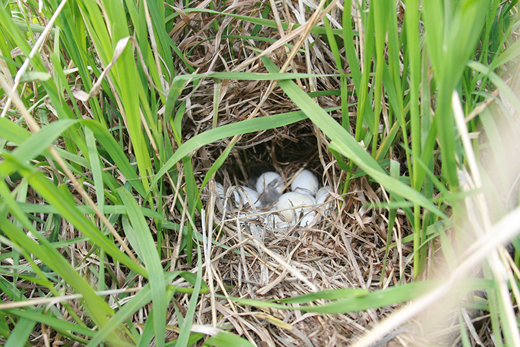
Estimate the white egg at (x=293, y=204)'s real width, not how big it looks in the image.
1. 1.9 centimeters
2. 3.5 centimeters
2.

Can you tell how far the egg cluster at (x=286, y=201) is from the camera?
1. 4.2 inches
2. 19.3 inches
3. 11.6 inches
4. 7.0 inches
2.

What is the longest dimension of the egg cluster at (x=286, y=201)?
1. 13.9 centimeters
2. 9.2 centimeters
1.

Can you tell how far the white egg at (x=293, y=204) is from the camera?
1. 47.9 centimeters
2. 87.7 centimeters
1.

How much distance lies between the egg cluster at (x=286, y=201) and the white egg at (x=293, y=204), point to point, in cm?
1.4 centimeters

